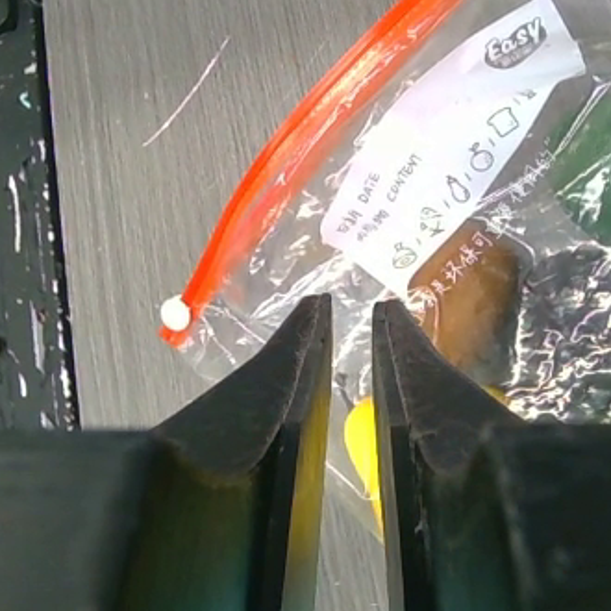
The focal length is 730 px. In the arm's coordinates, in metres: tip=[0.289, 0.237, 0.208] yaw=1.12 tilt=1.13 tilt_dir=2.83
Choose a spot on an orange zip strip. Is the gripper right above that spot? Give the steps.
Orange zip strip: at (360, 74)
Where the gripper would land: (479, 364)
Offset right in the image ≈ -0.028 m
Offset up in the image ≈ 0.103 m
Image right, in the arm's axes = (cos(yaw), sin(yaw)) = (cos(1.12), sin(1.12)) = (0.436, 0.900)
Image up, in the arm's axes = (-sin(yaw), cos(yaw)) = (-0.900, 0.436)
Move = offset right × image right + offset up × image up = -0.028 × (0.436, 0.900) + 0.103 × (-0.900, 0.436) = (-0.105, 0.020) m
Target = tip + move = (0.289, 0.237) + (-0.105, 0.020) = (0.184, 0.257) m
Length of the move = √((-0.105)² + 0.020²) = 0.107 m
Lined up (within 0.02 m)? 0.107 ≥ 0.02, so no
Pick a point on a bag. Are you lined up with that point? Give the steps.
Bag: at (595, 236)
Where the gripper would land: (479, 364)
Offset right in the image ≈ 0.053 m
Offset up in the image ≈ 0.044 m
Image right, in the arm's axes = (cos(yaw), sin(yaw)) = (cos(1.12), sin(1.12)) = (0.436, 0.900)
Image up, in the arm's axes = (-sin(yaw), cos(yaw)) = (-0.900, 0.436)
Move = offset right × image right + offset up × image up = 0.053 × (0.436, 0.900) + 0.044 × (-0.900, 0.436) = (-0.016, 0.067) m
Target = tip + move = (0.289, 0.237) + (-0.016, 0.067) = (0.273, 0.304) m
Length of the move = √((-0.016)² + 0.067²) = 0.069 m
Lined up (within 0.02 m)? 0.069 ≥ 0.02, so no
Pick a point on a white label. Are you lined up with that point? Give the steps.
White label: at (441, 143)
Where the gripper would land: (479, 364)
Offset right in the image ≈ -0.004 m
Offset up in the image ≈ 0.086 m
Image right, in the arm's axes = (cos(yaw), sin(yaw)) = (cos(1.12), sin(1.12)) = (0.436, 0.900)
Image up, in the arm's axes = (-sin(yaw), cos(yaw)) = (-0.900, 0.436)
Move = offset right × image right + offset up × image up = -0.004 × (0.436, 0.900) + 0.086 × (-0.900, 0.436) = (-0.079, 0.034) m
Target = tip + move = (0.289, 0.237) + (-0.079, 0.034) = (0.210, 0.271) m
Length of the move = √((-0.079)² + 0.034²) = 0.086 m
Lined up (within 0.02 m)? 0.086 ≥ 0.02, so no
